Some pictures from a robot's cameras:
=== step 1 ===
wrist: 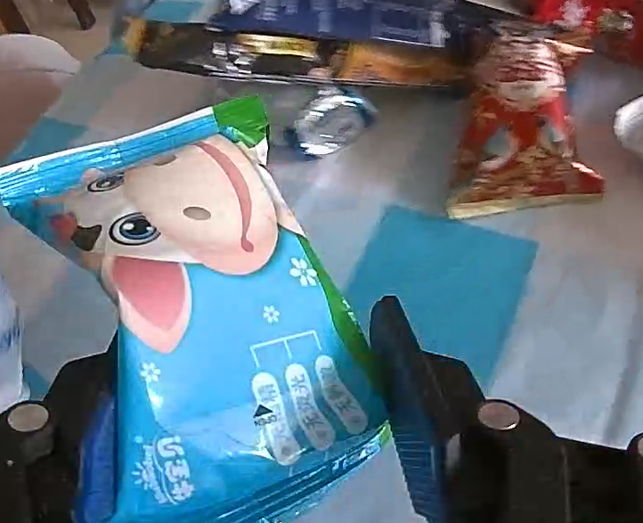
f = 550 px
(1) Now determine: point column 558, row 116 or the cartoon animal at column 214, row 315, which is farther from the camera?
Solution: point column 558, row 116
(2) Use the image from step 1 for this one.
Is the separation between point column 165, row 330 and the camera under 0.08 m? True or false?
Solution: False
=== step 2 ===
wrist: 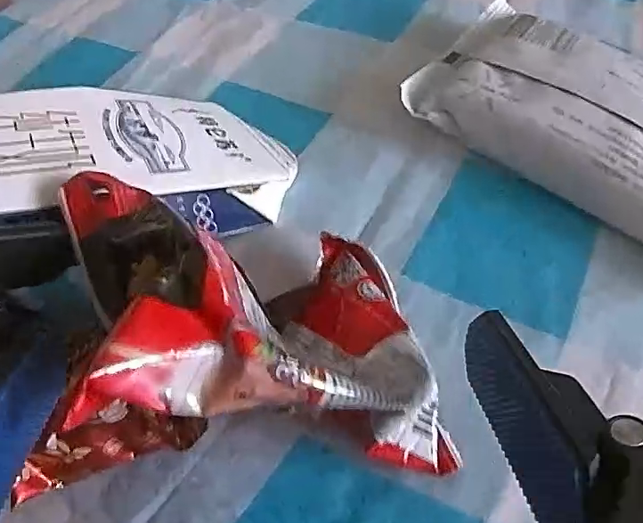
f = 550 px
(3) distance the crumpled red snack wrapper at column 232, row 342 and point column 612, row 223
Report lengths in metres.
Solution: 0.139
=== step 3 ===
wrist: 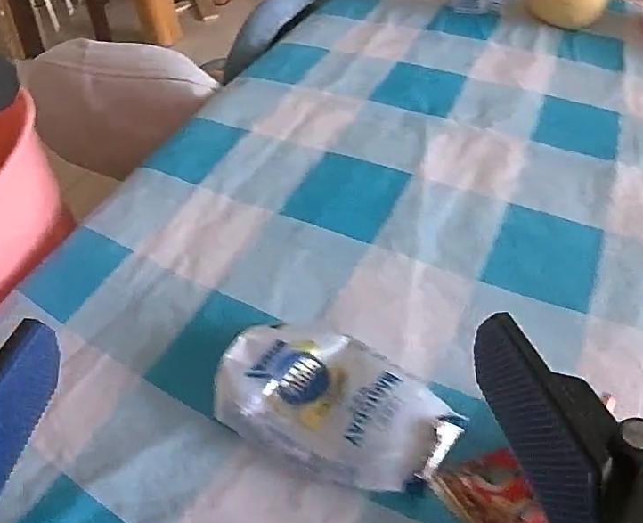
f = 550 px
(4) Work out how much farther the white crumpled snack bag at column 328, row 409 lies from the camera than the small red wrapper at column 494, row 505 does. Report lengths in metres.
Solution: 0.031
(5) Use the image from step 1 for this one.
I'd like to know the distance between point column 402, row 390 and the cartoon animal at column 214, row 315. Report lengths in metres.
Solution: 0.038
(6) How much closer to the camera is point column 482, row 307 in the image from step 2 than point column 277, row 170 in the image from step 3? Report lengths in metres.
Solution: 0.158
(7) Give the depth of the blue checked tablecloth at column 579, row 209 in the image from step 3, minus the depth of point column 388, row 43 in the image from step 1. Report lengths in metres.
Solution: 0.079
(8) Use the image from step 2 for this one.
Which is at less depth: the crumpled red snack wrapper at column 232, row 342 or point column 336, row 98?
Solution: crumpled red snack wrapper at column 232, row 342
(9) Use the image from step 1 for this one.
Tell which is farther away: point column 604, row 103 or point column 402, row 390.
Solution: point column 604, row 103
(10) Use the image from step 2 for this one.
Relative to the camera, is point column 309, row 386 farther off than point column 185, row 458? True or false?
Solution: False
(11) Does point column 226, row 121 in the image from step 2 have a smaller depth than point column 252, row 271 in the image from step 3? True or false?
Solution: True
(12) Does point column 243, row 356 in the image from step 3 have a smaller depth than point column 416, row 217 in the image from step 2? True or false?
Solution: False
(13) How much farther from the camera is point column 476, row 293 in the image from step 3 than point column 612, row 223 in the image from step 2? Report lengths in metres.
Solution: 0.082
